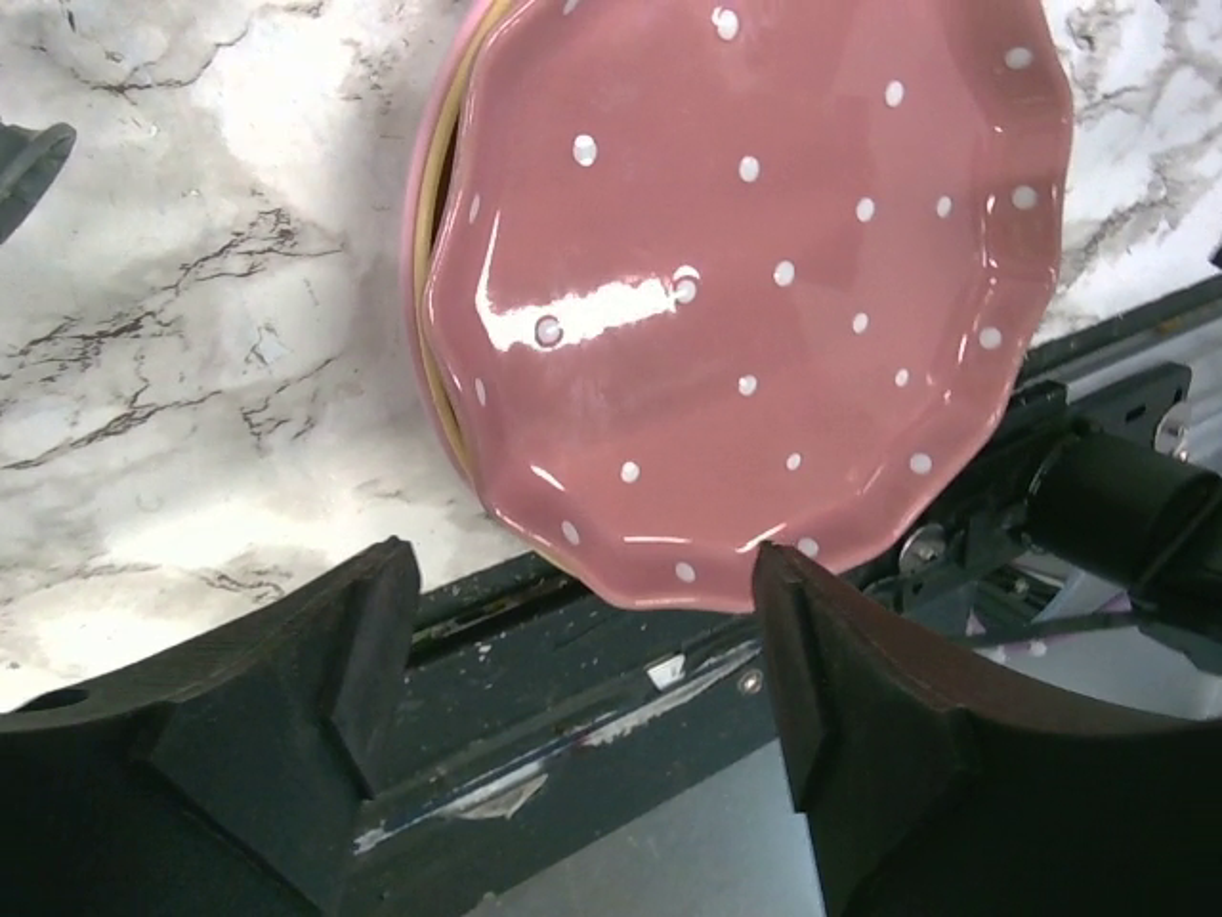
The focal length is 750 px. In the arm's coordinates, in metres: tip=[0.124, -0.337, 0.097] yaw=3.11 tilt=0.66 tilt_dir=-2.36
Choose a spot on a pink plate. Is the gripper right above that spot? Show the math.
Pink plate: at (745, 272)
Where the gripper would land: (500, 475)
Gap right in the picture ~ 0.075 m
Gap up in the picture ~ 0.044 m
Picture right, in the arm's axes = (cos(yaw), sin(yaw)) = (cos(3.11), sin(3.11)) = (-1.000, 0.032)
Picture up, in the arm's axes = (-sin(yaw), cos(yaw)) = (-0.032, -1.000)
Move = gap right * picture right + gap up * picture up = 0.075 * (-1.000, 0.032) + 0.044 * (-0.032, -1.000) = (-0.076, -0.042) m
Target = tip + move = (0.124, -0.337) + (-0.076, -0.042) = (0.048, -0.379) m
Length of the move = sqrt((-0.076)**2 + (-0.042)**2) = 0.087 m
Lined up (within 0.02 m)? 0.087 >= 0.02, so no
